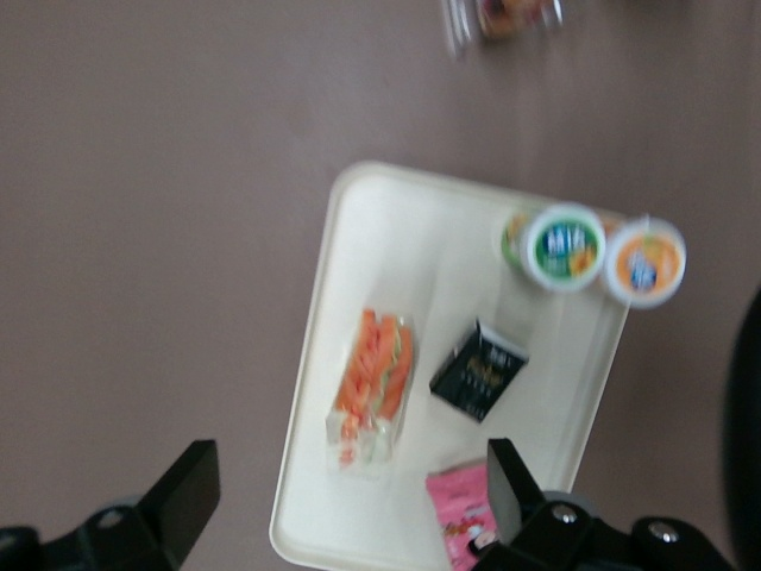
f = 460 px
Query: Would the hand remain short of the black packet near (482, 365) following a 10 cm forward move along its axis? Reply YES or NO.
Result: YES
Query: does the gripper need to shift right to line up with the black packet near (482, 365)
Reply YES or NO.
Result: YES
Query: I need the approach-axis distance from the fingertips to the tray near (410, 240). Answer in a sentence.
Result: Ignoring sideways offset, the tray near (410, 240) is ahead of the fingertips along the gripper's axis by 24.2 cm.
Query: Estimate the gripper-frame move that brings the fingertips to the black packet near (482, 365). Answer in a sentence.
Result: The hand-frame displacement from the fingertips to the black packet near (482, 365) is 8.8 cm to the right, 4.0 cm down and 21.8 cm forward.
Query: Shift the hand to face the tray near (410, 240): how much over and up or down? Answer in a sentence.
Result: The in-plane displacement between the gripper axis and the tray near (410, 240) amounts to 3.0 cm to the right and 6.1 cm up.
